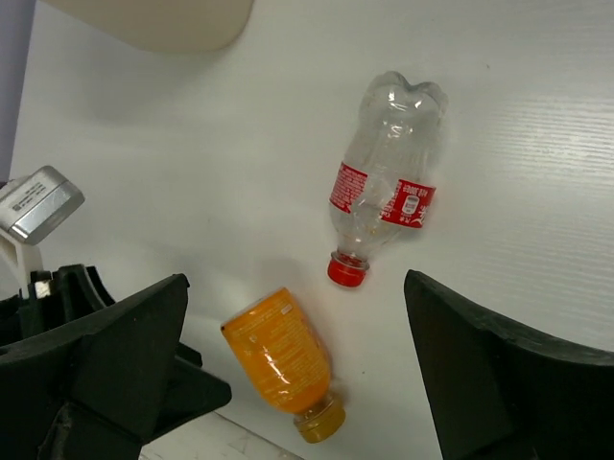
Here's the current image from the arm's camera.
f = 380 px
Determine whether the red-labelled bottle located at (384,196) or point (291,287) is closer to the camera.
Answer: That would be the red-labelled bottle located at (384,196).
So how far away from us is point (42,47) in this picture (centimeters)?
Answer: Maybe 57.9 cm.
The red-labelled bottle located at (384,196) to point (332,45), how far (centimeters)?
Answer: I'd say 17.6 cm.
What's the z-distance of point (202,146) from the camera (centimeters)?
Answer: Close to 41.4 cm.
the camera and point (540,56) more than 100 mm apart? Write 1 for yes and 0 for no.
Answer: 1
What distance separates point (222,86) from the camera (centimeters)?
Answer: Around 40.7 cm.
